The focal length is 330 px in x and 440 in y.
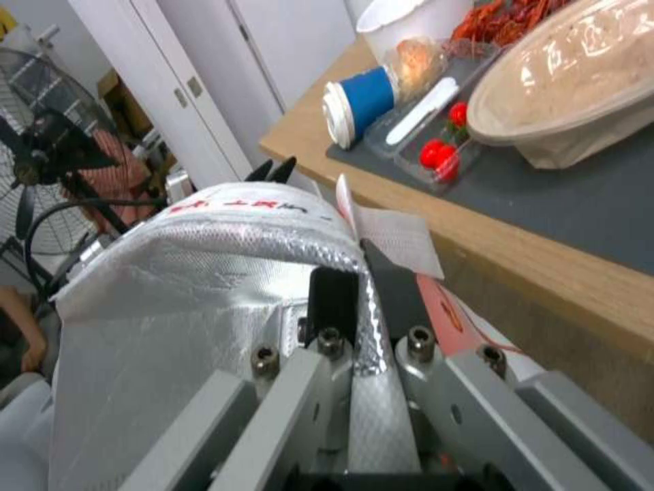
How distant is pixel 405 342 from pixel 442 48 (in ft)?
1.75

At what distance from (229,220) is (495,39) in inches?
19.62

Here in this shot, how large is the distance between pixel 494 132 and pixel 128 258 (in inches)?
11.40

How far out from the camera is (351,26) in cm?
133.7

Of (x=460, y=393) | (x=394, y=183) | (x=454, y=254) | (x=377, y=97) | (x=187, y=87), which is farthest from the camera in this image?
(x=187, y=87)

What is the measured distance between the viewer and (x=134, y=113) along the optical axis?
3.40 m

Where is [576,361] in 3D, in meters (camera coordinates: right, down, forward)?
(0.664, 0.228, 0.876)

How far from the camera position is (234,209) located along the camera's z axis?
13.4 centimetres

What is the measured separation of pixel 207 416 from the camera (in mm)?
73

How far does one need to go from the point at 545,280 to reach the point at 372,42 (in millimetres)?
463

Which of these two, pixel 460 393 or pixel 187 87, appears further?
pixel 187 87

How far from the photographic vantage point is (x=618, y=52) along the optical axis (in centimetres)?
30.9

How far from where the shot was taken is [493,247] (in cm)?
30.3

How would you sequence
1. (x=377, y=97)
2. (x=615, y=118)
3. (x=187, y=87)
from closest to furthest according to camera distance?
(x=615, y=118) → (x=377, y=97) → (x=187, y=87)

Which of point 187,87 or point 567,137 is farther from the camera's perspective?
point 187,87

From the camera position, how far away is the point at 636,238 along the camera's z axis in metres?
0.24

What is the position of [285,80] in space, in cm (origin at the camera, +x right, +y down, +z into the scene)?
(-16.1, -47.1, 123.1)

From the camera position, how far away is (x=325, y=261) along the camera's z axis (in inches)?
4.73

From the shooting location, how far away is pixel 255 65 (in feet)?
3.89

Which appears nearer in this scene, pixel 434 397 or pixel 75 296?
pixel 434 397

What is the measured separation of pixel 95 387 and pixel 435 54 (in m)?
0.53

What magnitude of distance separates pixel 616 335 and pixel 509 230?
10.3 cm

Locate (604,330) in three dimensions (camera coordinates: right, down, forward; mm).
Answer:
(192, 43, 228)
